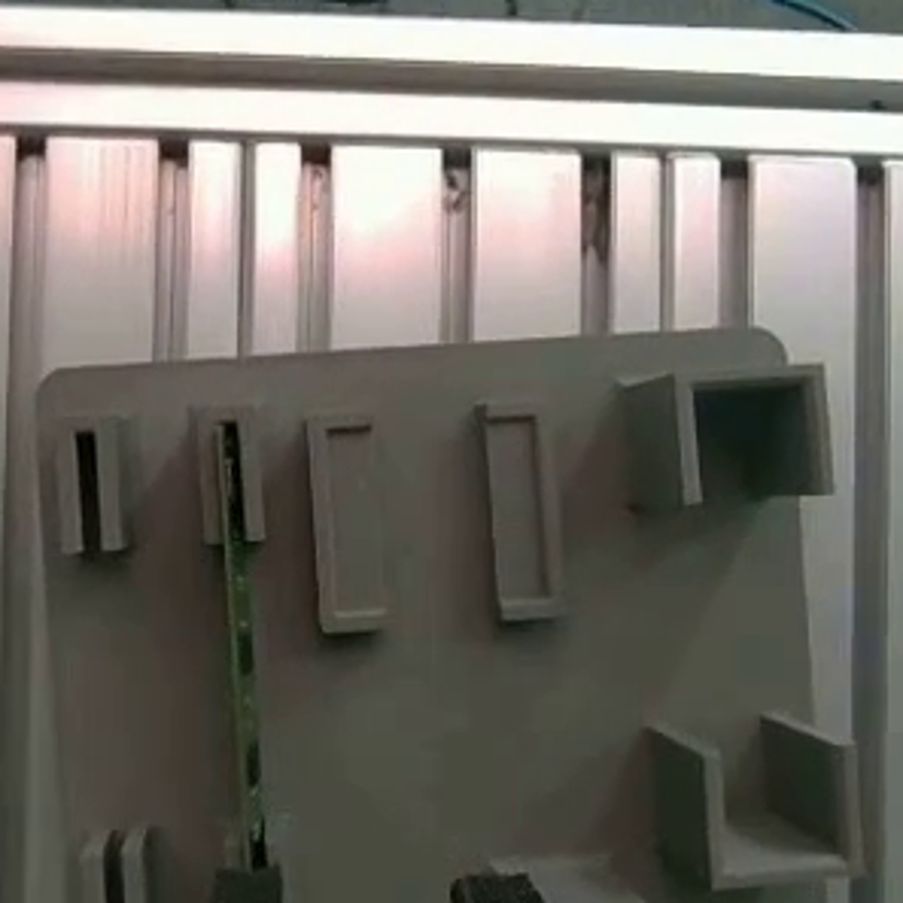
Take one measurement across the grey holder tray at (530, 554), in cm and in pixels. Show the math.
True span ≈ 20.3 cm
Edge pixels: (66, 774), (809, 714)
Span in pixels = sqrt((809 - 66)^2 + (774 - 714)^2) = 745 px
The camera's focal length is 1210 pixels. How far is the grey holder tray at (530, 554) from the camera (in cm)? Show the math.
Distance = focal length * true span / span in pixels = 1210 * 20.3 / 745 = 33.0 cm
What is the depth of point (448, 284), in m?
0.342
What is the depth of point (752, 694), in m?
0.330
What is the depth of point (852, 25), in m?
1.208
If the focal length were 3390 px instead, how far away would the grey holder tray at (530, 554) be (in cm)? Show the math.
Distance = focal length * true span / span in pixels = 3390 * 20.3 / 745 = 92.4 cm
